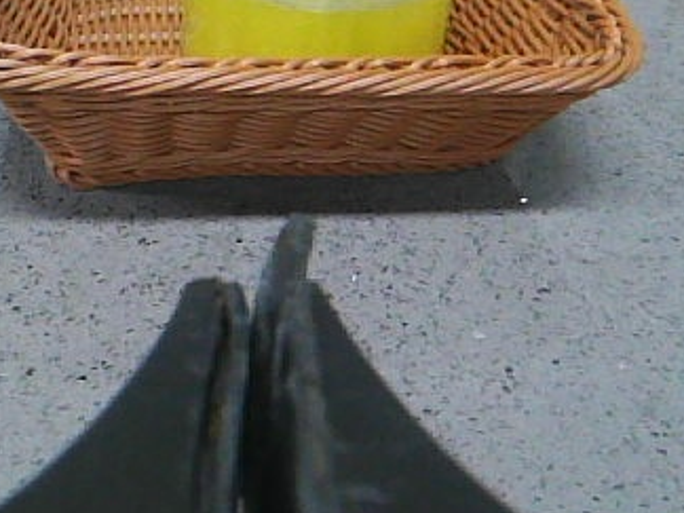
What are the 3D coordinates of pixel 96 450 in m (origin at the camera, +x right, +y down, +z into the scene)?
(-0.019, 0.015, 0.081)

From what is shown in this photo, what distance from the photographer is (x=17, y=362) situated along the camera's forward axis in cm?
30.9

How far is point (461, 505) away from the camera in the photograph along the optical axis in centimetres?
7.7

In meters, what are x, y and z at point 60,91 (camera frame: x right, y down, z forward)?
(-0.087, -0.050, 0.312)

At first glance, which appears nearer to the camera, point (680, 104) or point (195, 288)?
point (195, 288)

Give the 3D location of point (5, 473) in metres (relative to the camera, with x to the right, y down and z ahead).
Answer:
(-0.089, 0.057, 0.279)

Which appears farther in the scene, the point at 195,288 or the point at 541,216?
the point at 541,216

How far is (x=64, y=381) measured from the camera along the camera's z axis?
305mm

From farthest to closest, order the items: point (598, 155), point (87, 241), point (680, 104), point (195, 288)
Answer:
point (680, 104) → point (598, 155) → point (87, 241) → point (195, 288)

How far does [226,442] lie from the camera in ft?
0.310

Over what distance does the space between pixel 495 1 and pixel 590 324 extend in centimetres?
16.4

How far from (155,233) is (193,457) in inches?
11.22

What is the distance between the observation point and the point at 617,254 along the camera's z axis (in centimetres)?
37.7

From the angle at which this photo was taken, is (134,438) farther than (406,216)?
No

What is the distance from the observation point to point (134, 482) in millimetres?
76

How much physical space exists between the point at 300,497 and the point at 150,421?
1.5 centimetres

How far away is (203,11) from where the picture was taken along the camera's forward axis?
386 mm

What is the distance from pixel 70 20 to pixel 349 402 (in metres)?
0.396

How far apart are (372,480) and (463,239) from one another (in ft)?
0.980

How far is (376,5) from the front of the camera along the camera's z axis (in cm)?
36.8

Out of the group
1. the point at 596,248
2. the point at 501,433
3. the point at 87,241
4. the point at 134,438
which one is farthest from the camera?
the point at 596,248

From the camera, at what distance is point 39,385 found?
0.303 metres
